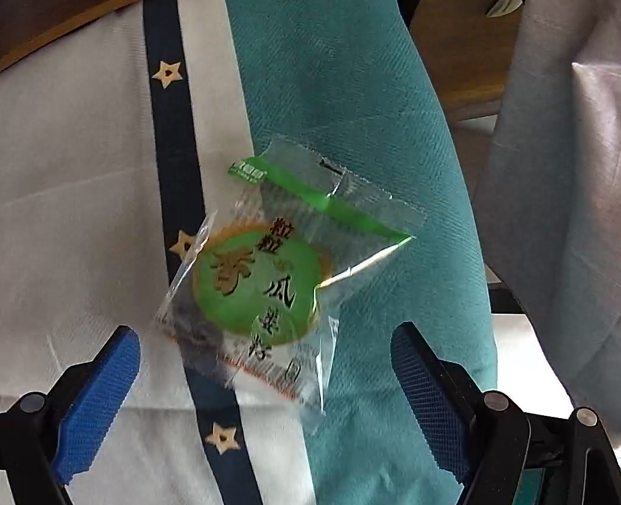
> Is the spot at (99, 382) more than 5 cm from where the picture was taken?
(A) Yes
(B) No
(A)
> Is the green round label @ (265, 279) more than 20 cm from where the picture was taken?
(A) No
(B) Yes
(A)
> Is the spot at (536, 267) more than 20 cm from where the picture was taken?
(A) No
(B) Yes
(B)
